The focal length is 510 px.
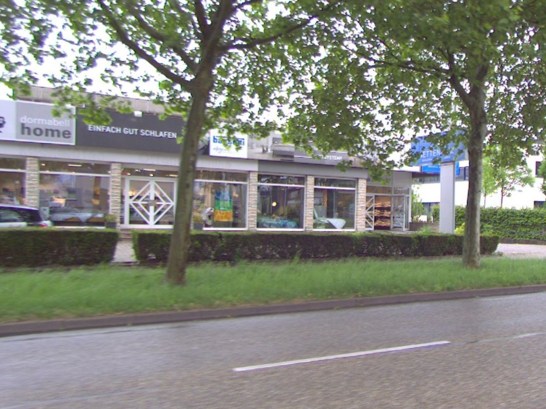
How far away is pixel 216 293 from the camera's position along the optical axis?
9169 mm

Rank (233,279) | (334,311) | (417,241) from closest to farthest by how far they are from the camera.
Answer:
(334,311), (233,279), (417,241)

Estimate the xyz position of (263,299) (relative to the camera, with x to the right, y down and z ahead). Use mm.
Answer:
(-143, 1635, 9135)

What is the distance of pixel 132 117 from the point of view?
22200 millimetres

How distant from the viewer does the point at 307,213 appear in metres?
25.5

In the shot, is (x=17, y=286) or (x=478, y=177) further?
(x=478, y=177)

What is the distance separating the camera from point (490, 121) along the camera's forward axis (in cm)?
1552

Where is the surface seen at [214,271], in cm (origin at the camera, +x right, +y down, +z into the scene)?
(-119, 136, 1085)

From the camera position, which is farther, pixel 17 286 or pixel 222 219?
pixel 222 219

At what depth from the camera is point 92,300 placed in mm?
8456

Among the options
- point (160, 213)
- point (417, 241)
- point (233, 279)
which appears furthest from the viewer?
point (160, 213)

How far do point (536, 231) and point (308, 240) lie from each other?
19.3 meters

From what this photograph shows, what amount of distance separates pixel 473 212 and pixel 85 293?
9.80 m

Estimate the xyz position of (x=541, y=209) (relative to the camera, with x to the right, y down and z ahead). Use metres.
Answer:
(15.96, 0.29, 28.53)

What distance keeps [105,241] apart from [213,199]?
1414cm

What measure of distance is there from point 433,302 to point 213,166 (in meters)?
15.9

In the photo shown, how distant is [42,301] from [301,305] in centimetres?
420

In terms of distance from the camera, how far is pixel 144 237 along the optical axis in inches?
563

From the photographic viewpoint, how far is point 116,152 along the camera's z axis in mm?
22123

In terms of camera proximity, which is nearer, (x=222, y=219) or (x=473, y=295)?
(x=473, y=295)

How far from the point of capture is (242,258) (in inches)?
494

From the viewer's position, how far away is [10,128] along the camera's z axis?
2059 centimetres

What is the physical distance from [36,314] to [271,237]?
27.6 feet
